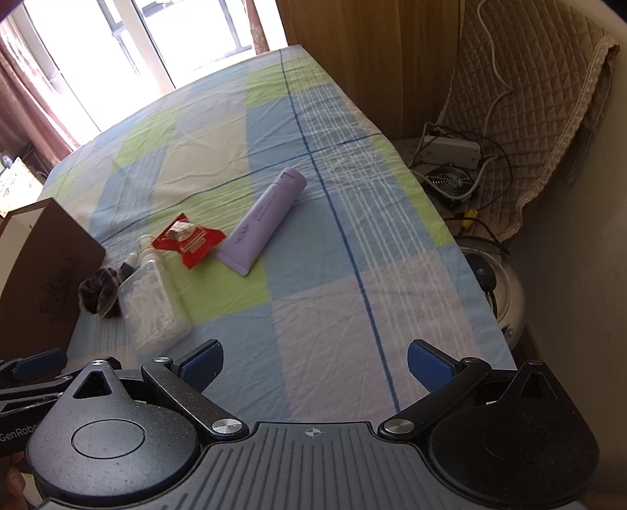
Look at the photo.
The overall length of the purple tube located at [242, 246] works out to 11.4 centimetres.
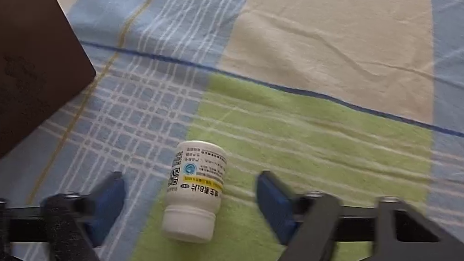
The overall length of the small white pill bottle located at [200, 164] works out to 5.0 centimetres.
